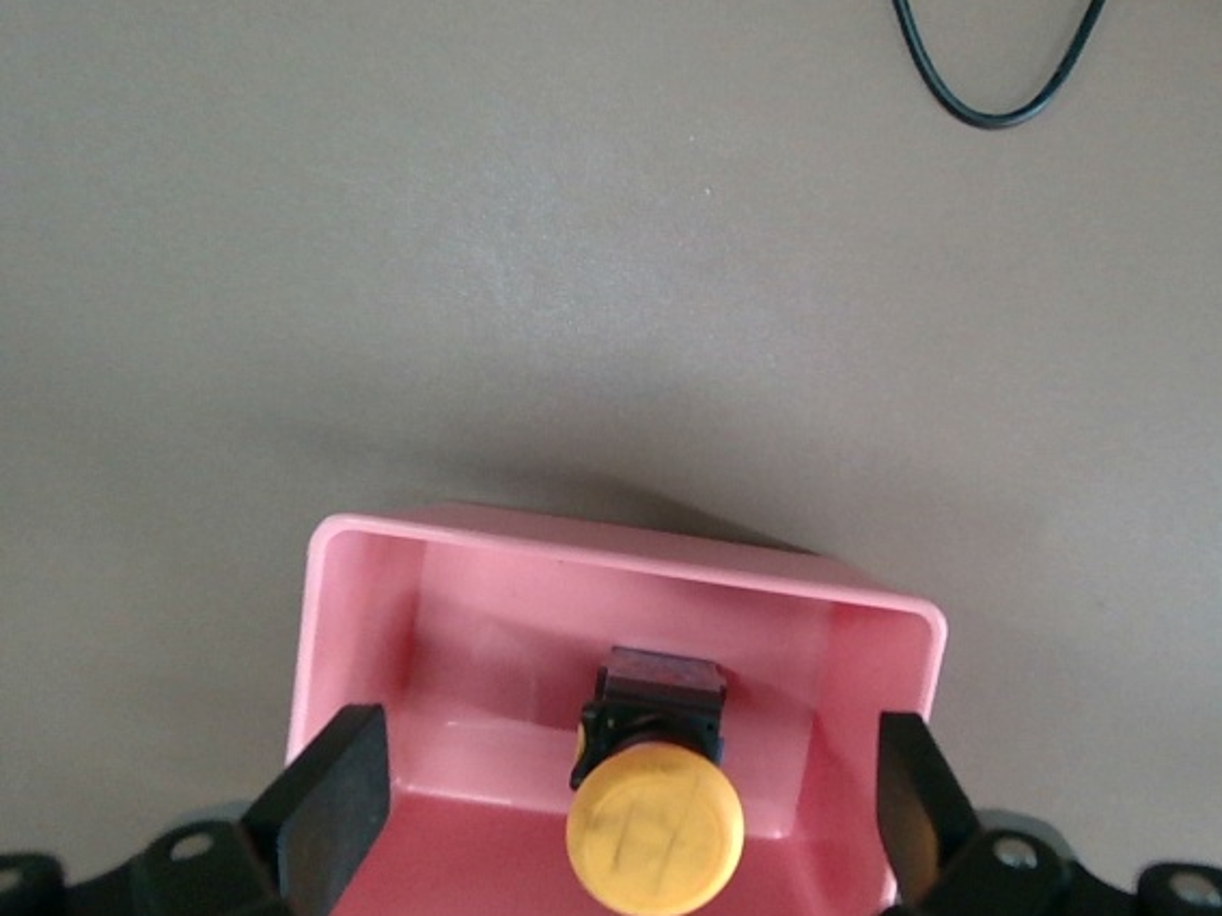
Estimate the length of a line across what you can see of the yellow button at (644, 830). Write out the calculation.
Actual size ≈ 3.8 cm
Edges: (567, 830), (742, 830)
Apparent size = 742 - 567 = 175 px
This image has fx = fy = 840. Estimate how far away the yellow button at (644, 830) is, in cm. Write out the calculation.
Depth = focal length · actual size / apparent size = 840 · 3.8 / 175 = 18.2 cm
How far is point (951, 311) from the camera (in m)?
0.26
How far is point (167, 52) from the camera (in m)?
0.24
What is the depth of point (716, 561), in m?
0.22
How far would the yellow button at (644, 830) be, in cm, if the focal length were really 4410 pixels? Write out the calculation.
Depth = focal length · actual size / apparent size = 4410 · 3.8 / 175 = 95.8 cm
